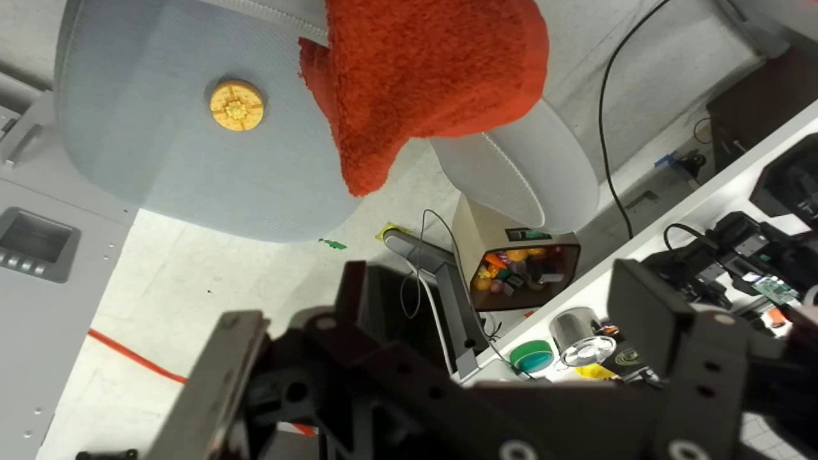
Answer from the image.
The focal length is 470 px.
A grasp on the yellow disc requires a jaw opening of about 0.07 meters.
